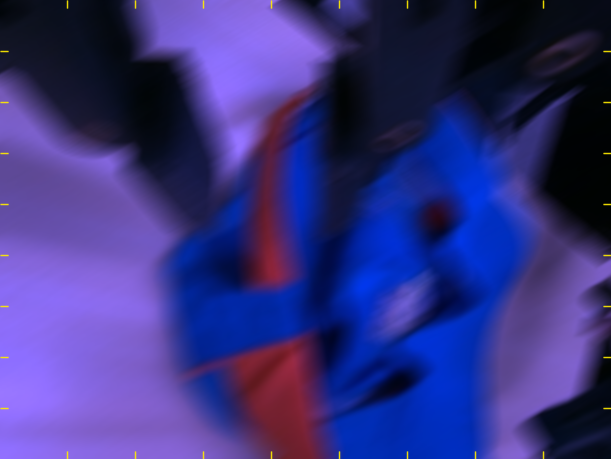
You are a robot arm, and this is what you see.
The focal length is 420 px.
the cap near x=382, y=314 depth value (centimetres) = 23.2
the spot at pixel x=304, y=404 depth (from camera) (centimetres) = 14.8
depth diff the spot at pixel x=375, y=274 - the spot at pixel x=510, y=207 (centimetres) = -6.9
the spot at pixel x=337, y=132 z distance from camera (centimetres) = 7.4
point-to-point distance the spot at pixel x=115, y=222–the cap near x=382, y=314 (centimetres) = 14.8
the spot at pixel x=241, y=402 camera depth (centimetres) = 15.4
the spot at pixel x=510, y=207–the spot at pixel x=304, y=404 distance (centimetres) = 17.3
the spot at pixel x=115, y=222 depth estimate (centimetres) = 14.7
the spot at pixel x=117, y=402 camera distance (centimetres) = 15.4
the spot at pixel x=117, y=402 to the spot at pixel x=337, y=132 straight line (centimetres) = 13.8
